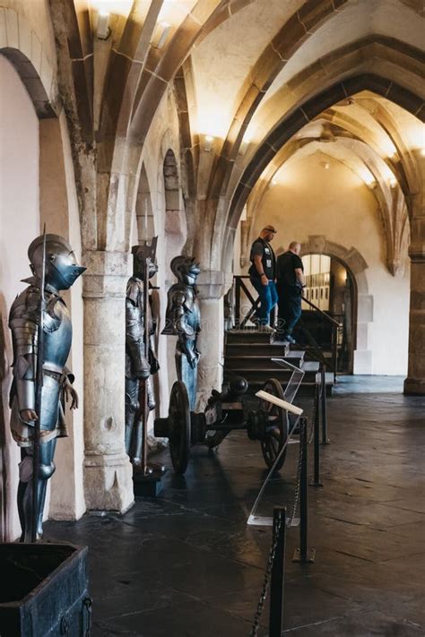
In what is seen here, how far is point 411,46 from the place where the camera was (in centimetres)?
1130

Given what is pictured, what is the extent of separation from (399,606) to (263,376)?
8689mm

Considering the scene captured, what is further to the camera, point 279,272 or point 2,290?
point 279,272

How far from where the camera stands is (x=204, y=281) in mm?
10523

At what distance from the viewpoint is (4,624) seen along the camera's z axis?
2.56 meters

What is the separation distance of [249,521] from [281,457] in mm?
1401

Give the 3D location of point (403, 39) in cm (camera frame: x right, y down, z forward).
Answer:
(239, -348, 1124)

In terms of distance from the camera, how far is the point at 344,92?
12.3m

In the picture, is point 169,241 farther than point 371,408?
No

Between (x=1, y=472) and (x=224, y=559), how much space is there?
4.31ft

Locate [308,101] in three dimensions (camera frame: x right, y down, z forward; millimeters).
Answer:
(1281, -2883, 11953)

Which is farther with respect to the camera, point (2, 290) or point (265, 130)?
point (265, 130)

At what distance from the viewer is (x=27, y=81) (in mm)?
5316

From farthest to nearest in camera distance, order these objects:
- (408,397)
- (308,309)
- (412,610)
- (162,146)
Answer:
(308,309) → (408,397) → (162,146) → (412,610)

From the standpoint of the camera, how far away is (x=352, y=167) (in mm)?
18562

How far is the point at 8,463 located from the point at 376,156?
14.0 meters

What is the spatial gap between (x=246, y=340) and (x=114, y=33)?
800cm

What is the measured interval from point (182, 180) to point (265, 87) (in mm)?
1375

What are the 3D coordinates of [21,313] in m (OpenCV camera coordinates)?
(-0.96, -0.03, 4.50)

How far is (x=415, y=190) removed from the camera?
14.1 meters

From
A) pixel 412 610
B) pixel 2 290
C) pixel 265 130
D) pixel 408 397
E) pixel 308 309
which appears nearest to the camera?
pixel 412 610

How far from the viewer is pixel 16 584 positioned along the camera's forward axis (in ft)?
10.3

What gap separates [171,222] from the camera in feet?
32.5
